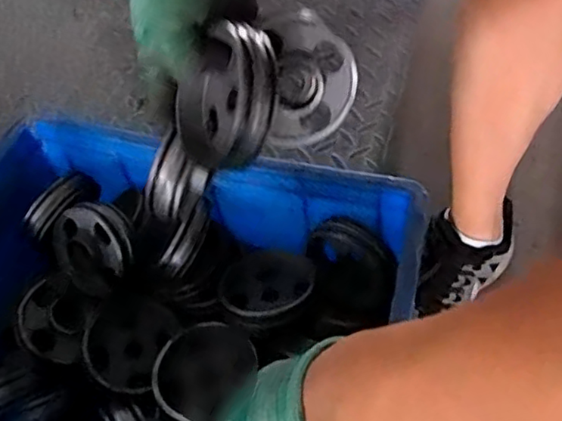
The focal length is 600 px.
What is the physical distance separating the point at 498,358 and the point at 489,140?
18.77 inches

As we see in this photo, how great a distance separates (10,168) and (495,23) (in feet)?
1.527

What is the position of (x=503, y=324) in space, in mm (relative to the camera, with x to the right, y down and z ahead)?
(71, 35, 193)

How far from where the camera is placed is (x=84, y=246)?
21.72 inches

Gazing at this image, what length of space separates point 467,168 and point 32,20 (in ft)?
2.238

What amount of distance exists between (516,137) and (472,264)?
16.7cm

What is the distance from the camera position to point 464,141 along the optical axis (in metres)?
0.634

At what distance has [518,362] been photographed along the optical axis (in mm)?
183

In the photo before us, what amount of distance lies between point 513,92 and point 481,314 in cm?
43.3

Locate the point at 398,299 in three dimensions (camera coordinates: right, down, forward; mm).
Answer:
(87, 64, 449)

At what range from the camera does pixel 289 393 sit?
29.7 centimetres

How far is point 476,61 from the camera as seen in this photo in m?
0.557

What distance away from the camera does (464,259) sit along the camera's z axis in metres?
0.716

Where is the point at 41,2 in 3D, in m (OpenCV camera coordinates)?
(-0.376, -0.331, 0.929)

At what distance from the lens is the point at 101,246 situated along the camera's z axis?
0.544 metres

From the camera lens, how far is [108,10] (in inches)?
35.16

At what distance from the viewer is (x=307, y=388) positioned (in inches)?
11.26
